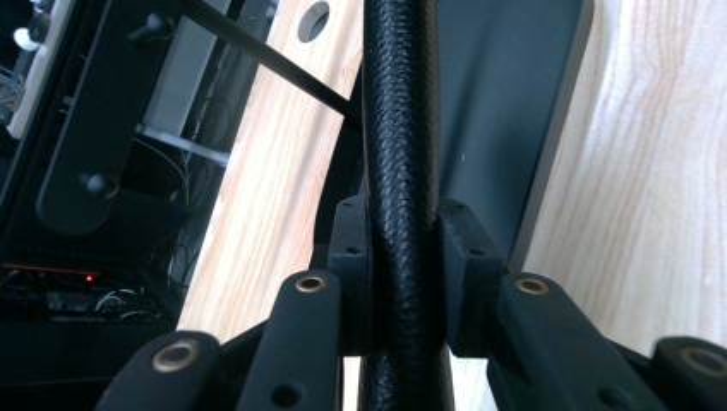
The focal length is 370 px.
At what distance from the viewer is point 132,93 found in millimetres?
176

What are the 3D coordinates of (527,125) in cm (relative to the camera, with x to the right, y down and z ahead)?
(10.3, -5.1, 23.4)

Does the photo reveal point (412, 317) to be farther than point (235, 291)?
No

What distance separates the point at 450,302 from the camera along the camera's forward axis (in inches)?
3.34

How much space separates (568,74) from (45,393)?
145.5 centimetres

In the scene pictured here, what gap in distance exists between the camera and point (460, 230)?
88mm

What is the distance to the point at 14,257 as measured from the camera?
131.1cm

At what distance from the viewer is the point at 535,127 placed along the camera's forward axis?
0.755 feet

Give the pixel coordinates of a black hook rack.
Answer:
(95, 129)

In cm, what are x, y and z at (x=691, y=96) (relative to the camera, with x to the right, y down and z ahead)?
(16.6, -5.5, 18.7)

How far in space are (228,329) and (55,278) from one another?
1471 millimetres

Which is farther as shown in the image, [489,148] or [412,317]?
[489,148]

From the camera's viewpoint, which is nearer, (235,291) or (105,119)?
(105,119)

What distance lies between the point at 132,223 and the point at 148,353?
1593 millimetres

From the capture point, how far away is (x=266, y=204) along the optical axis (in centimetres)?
38.6

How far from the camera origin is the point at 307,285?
0.075 m

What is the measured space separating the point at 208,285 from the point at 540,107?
375 millimetres

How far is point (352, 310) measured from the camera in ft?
0.262
